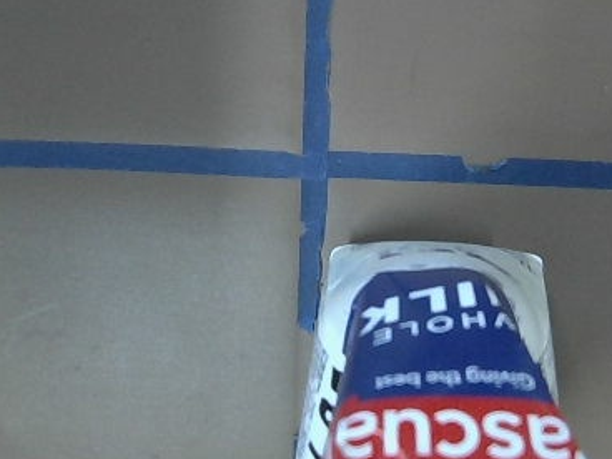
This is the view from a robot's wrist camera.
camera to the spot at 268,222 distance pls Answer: 29.5cm or so.
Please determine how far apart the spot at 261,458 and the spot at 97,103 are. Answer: The distance is about 15.0cm.
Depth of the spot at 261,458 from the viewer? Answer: Close to 30.7cm.
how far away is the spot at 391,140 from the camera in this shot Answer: The camera is 28.6cm from the spot at 391,140.
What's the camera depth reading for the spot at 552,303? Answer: Roughly 28.5cm from the viewpoint.
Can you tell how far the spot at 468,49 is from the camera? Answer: About 27.8cm.
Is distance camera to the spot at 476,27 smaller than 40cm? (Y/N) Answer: Y
